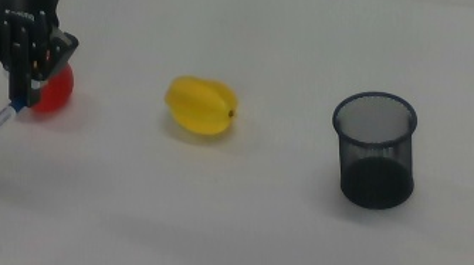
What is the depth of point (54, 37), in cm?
94.0
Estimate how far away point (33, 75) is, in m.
0.965
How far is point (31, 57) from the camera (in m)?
0.955
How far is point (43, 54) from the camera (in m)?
0.971
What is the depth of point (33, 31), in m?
0.944
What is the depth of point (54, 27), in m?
0.941
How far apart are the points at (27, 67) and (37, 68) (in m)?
0.011
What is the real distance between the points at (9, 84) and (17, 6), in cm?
12.0
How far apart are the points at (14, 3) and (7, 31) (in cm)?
5.4
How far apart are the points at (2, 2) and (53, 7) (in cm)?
5.5
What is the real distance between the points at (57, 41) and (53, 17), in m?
0.031
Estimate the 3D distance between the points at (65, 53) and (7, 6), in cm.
8.2
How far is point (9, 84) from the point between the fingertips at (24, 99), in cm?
2.7
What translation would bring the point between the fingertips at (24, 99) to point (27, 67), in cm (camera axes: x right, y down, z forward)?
1.1, -4.0, -3.6
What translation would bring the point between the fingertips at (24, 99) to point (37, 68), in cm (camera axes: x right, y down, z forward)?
2.2, -3.9, -3.6
